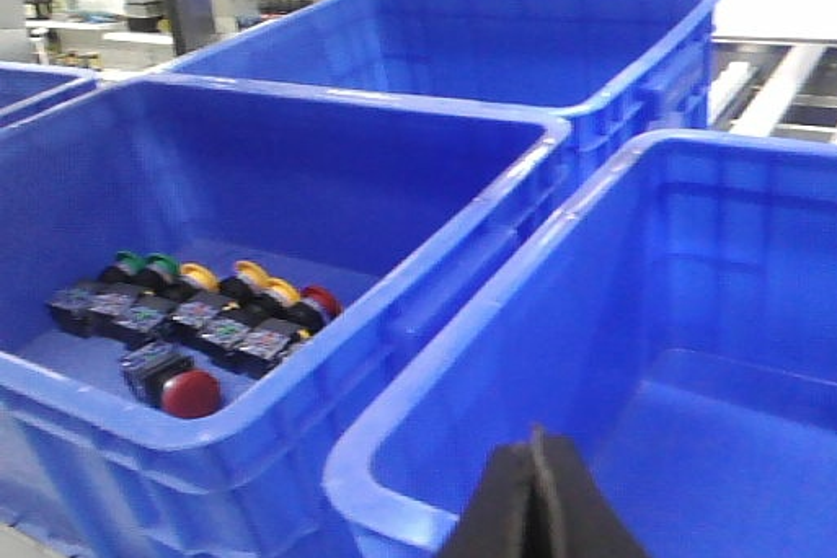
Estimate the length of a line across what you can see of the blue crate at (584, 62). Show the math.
Actual size ≈ 48.2 cm
Edges: (181, 72), (708, 82)
Size in the image = √((708 - 181)² + (82 - 72)²) = 527 px
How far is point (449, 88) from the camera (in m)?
0.94
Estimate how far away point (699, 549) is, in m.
0.43
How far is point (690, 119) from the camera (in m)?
0.75
